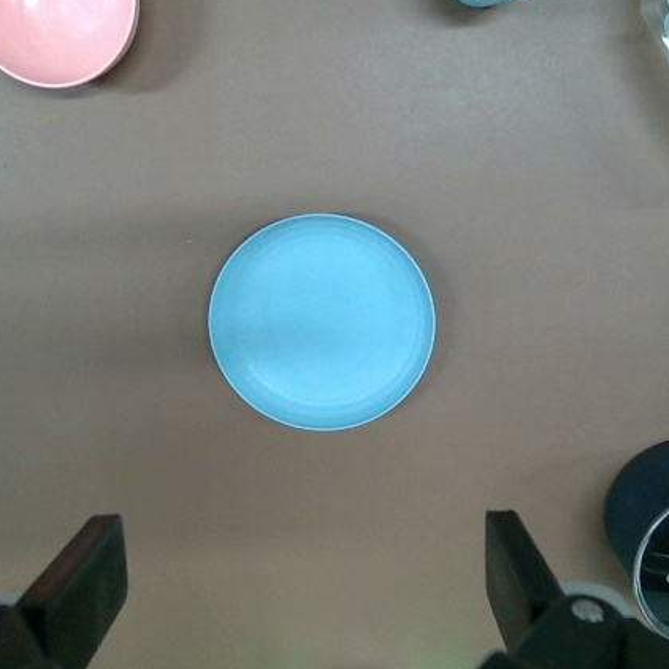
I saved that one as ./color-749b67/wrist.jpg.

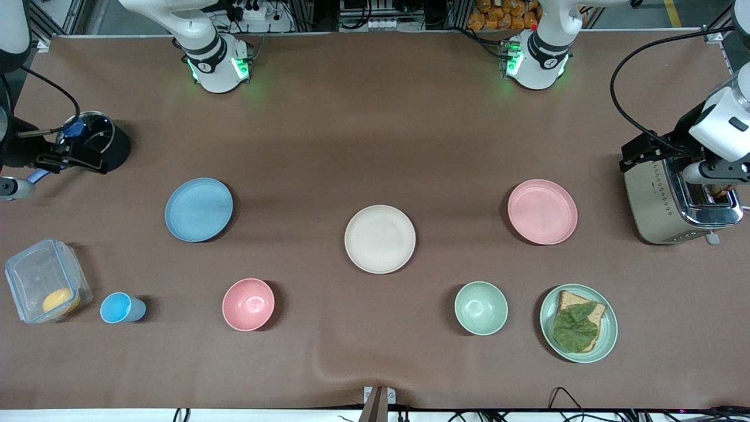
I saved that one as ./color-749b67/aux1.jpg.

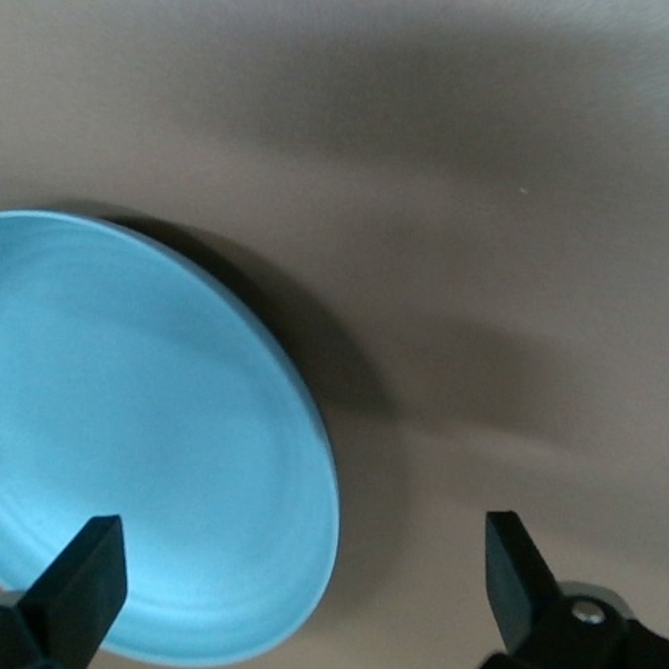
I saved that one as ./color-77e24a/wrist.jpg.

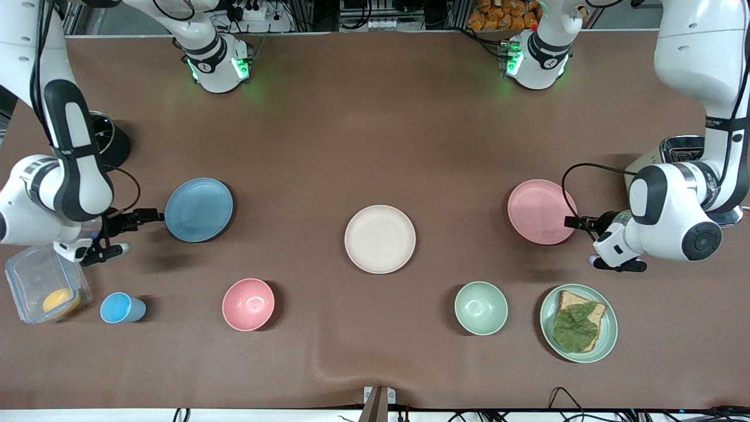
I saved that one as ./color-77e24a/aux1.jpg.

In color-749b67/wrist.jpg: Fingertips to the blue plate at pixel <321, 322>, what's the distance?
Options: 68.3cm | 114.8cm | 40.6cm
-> 40.6cm
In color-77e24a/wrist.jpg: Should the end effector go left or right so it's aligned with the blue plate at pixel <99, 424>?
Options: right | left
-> left
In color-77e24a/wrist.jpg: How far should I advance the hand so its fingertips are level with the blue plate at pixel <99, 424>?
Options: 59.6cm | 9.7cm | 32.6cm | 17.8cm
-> 9.7cm
